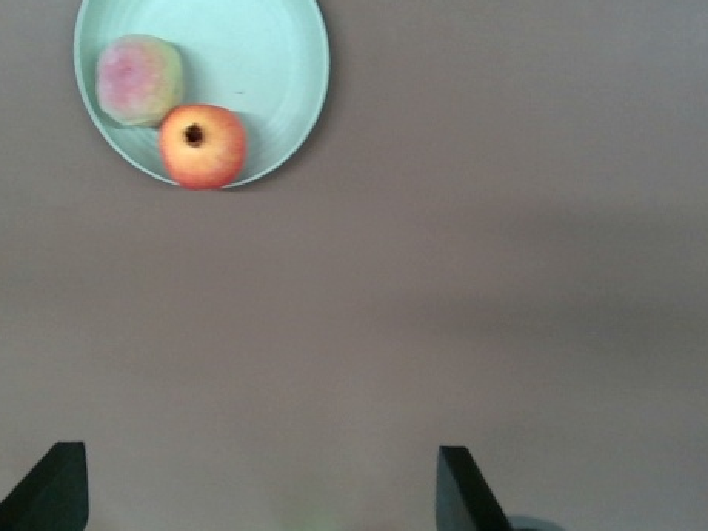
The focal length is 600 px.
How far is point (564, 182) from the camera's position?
0.580 meters

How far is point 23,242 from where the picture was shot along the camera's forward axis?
0.590 m

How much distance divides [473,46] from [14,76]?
431mm

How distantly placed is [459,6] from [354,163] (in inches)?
6.58

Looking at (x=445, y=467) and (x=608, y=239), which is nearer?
(x=445, y=467)

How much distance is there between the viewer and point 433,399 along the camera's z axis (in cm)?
65.5

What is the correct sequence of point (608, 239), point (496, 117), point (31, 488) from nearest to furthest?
point (31, 488) → point (496, 117) → point (608, 239)

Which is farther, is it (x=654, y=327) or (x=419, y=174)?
(x=654, y=327)

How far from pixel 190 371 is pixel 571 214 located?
16.73 inches

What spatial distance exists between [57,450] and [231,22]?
468 millimetres

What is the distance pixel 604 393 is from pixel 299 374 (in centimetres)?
32.3

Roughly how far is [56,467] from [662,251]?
0.603m

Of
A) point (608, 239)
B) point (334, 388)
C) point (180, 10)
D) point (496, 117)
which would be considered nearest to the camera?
point (180, 10)

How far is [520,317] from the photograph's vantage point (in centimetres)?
62.5

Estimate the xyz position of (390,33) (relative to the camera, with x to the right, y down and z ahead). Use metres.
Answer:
(0.032, -0.210, 0.532)

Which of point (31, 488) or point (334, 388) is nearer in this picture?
point (31, 488)

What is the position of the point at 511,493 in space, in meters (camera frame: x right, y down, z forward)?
(0.177, 0.257, 0.696)

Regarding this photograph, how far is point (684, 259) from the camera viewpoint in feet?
1.991

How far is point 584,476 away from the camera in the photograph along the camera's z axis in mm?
689

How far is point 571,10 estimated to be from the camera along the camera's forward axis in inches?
20.80

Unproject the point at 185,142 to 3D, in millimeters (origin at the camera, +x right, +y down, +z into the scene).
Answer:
(-145, -106, 499)

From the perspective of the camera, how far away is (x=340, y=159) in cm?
56.9

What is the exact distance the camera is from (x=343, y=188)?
57.8 cm
